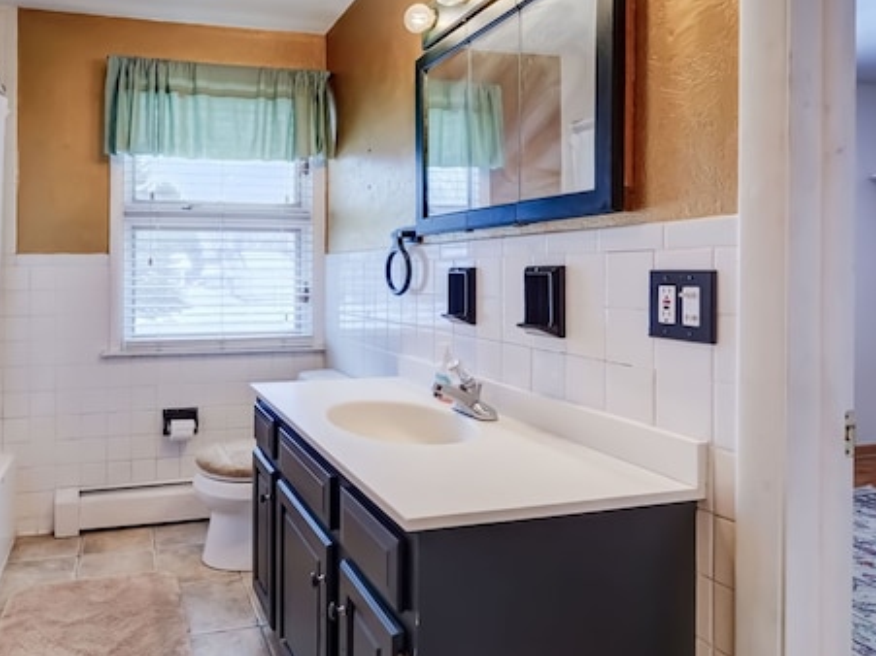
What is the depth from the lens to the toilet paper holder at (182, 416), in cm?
328.9
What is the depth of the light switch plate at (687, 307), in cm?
123.0
